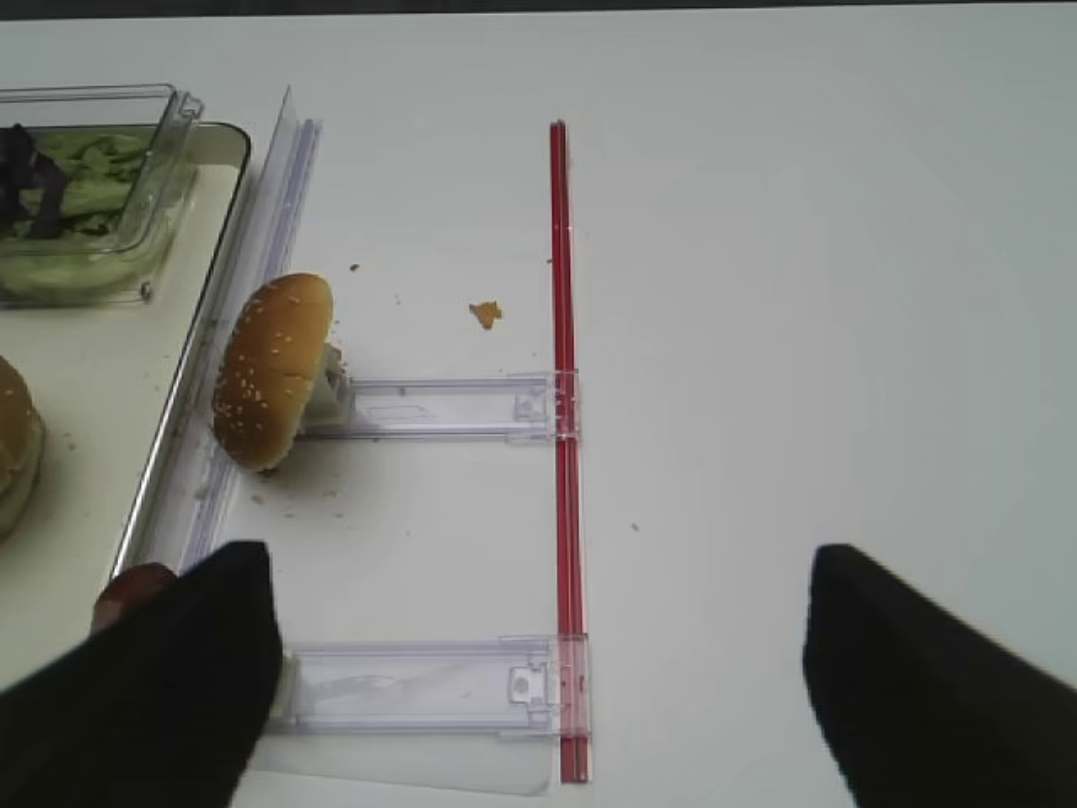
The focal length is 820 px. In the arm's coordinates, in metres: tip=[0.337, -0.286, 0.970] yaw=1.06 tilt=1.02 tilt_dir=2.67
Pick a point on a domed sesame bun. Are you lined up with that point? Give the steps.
Domed sesame bun: pixel (266, 374)
Where the gripper would land, going straight down: below the picture
Error right in the picture ≈ -0.118 m
Error up in the picture ≈ 0.151 m
Picture right, in the arm's axes = (cos(yaw), sin(yaw)) = (cos(1.06), sin(1.06)) = (0.489, 0.872)
Picture up, in the arm's axes = (-sin(yaw), cos(yaw)) = (-0.872, 0.489)
Move = error right × picture right + error up × picture up = -0.118 × (0.489, 0.872) + 0.151 × (-0.872, 0.489) = (-0.189, -0.029) m
Goal = tip + move = (0.337, -0.286) + (-0.189, -0.029) = (0.148, -0.315) m
Length of the move = √((-0.189)² + (-0.029)²) = 0.191 m
Lined up (within 0.02 m)? 0.191 ≥ 0.02, so no
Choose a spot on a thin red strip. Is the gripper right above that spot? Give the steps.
Thin red strip: pixel (569, 571)
Where the gripper would land, going straight down: below the picture
Error right in the picture ≈ -0.001 m
Error up in the picture ≈ 0.100 m
Picture right, in the arm's axes = (cos(yaw), sin(yaw)) = (cos(1.06), sin(1.06)) = (0.489, 0.872)
Picture up, in the arm's axes = (-sin(yaw), cos(yaw)) = (-0.872, 0.489)
Move = error right × picture right + error up × picture up = -0.001 × (0.489, 0.872) + 0.100 × (-0.872, 0.489) = (-0.088, 0.048) m
Goal = tip + move = (0.337, -0.286) + (-0.088, 0.048) = (0.249, -0.238) m
Length of the move = √((-0.088)² + 0.048²) = 0.100 m
Lined up (within 0.02 m)? 0.100 ≥ 0.02, so no
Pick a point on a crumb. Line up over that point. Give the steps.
Crumb: pixel (488, 312)
Where the gripper would land, going straight down: below the picture
Error right in the picture ≈ -0.041 m
Error up in the picture ≈ 0.250 m
Picture right, in the arm's axes = (cos(yaw), sin(yaw)) = (cos(1.06), sin(1.06)) = (0.489, 0.872)
Picture up, in the arm's axes = (-sin(yaw), cos(yaw)) = (-0.872, 0.489)
Move = error right × picture right + error up × picture up = -0.041 × (0.489, 0.872) + 0.250 × (-0.872, 0.489) = (-0.238, 0.086) m
Goal = tip + move = (0.337, -0.286) + (-0.238, 0.086) = (0.099, -0.200) m
Length of the move = √((-0.238)² + 0.086²) = 0.253 m
Lined up to begin with (within 0.02 m)? 0.253 ≥ 0.02, so no
